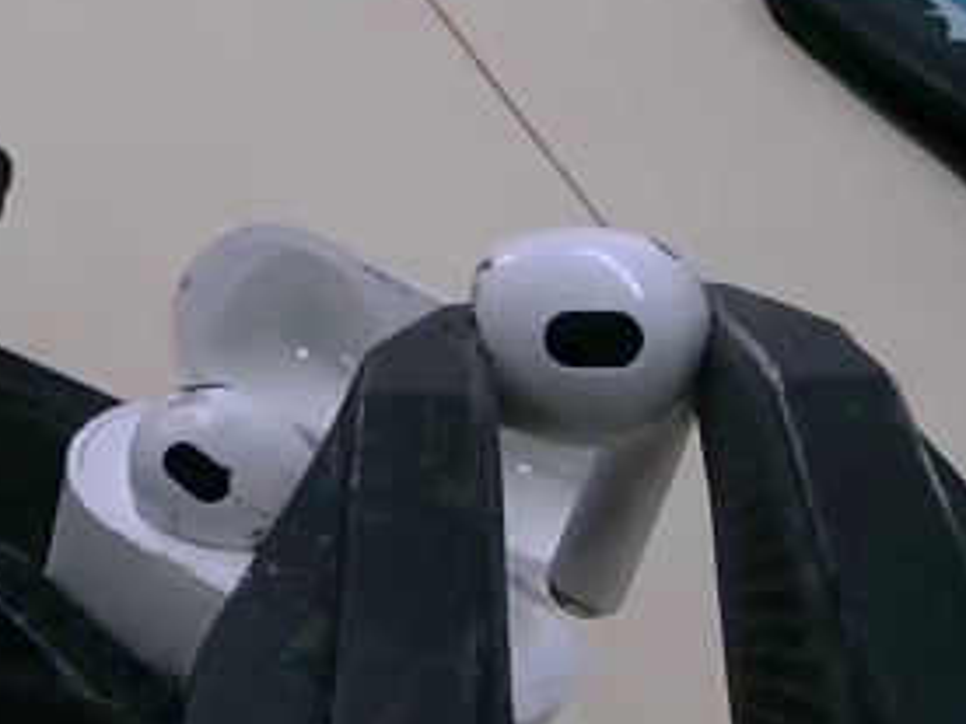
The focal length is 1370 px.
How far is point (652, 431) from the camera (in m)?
0.098
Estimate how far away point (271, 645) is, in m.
0.066
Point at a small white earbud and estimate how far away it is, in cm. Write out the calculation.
Position in the image: (215, 459)
Edges: (167, 530), (255, 399)
Span in the image = √((255 − 167)² + (530 − 399)²) = 158 px
Physical span ≈ 1.4 cm
Depth = focal length × physical span ÷ span in the image = 1370 × 1.4 ÷ 158 = 12.1 cm
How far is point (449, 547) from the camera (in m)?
0.069
